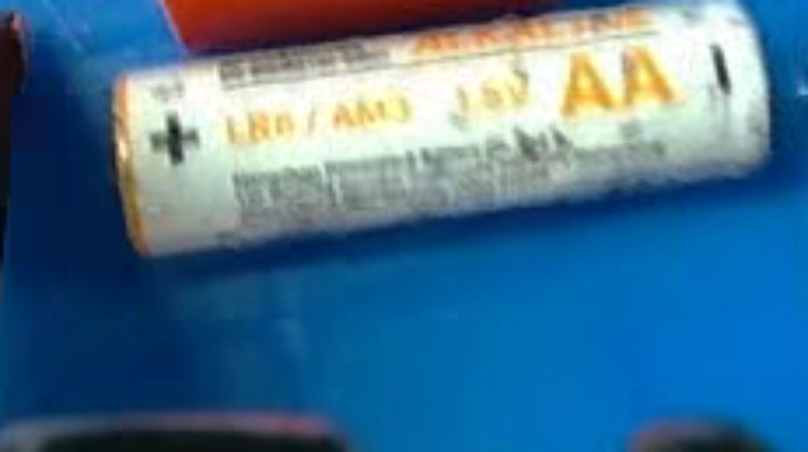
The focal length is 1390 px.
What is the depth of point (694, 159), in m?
0.100
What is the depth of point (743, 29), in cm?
10.1
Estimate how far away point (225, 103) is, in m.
0.099
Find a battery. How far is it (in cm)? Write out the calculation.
Position in the image: (351, 134)
Endpoints: (120, 167), (768, 77)
Size in pixels = √((768 - 120)² + (167 - 77)²) = 654 px
Physical size ≈ 4.7 cm
Depth = focal length × physical size / size in pixels = 1390 × 4.7 / 654 = 10.0 cm
